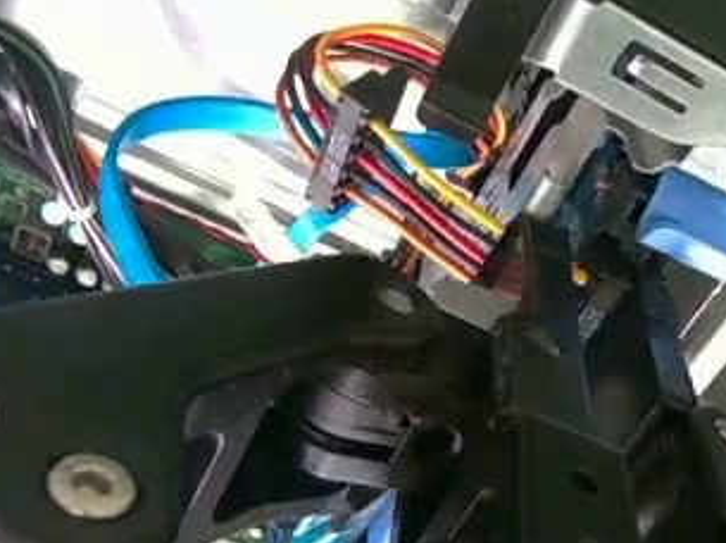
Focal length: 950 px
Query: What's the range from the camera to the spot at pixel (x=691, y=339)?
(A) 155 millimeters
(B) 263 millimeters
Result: (A)
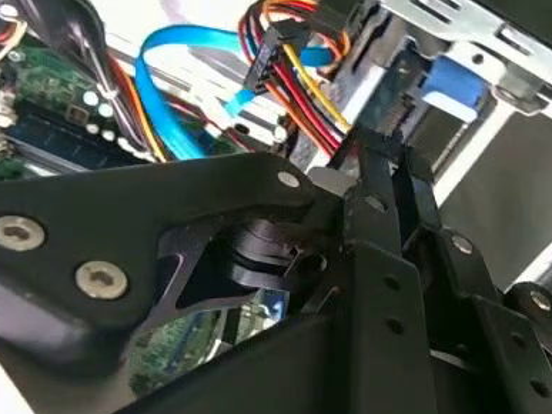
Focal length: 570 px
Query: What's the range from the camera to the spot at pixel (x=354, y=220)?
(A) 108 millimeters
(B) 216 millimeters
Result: (A)
